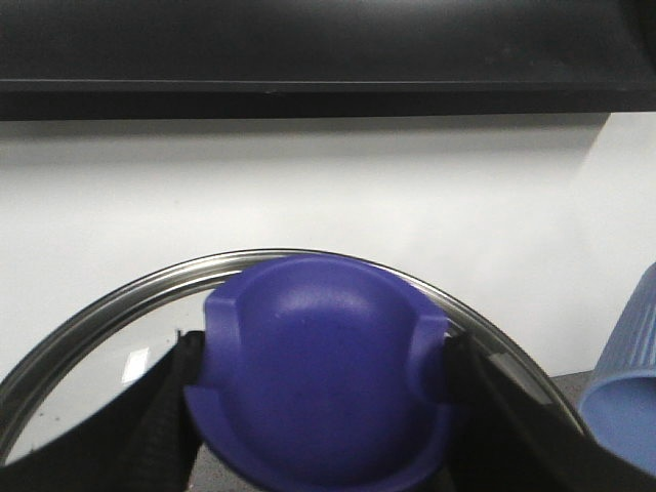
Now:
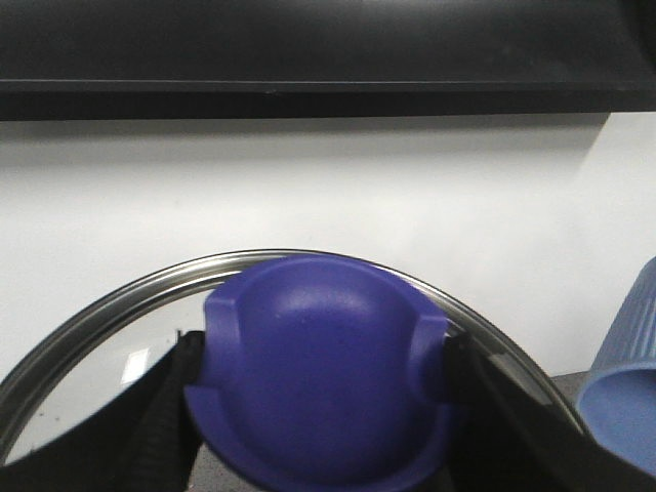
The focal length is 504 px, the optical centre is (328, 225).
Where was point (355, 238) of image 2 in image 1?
[355, 238]
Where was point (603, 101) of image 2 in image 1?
[603, 102]
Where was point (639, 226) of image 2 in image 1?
[639, 226]
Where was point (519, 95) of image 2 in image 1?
[519, 95]
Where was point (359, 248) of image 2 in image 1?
[359, 248]
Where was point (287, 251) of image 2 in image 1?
[287, 251]
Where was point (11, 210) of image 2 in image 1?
[13, 210]
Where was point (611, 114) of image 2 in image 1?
[611, 114]
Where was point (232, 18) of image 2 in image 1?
[233, 19]
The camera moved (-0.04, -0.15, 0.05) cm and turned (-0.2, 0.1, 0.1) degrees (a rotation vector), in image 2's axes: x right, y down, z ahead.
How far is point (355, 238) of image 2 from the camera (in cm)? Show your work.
Match in image 1: (355, 238)
Lens distortion: small
Corrected for the turn = (355, 238) rotated by (0.2, -0.1, -0.1) degrees = (354, 236)
Disparity in y = 236 - 238 = -2 px, too small to triangulate
Depth ≈ 42.2 cm
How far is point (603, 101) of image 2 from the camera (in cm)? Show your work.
Match in image 1: (603, 102)
Lens distortion: small
Corrected for the turn = (603, 102) rotated by (0.2, -0.1, -0.1) degrees = (602, 100)
Disparity in x = 602 - 603 = -1 px, too small to triangulate
Depth ≈ 36.6 cm
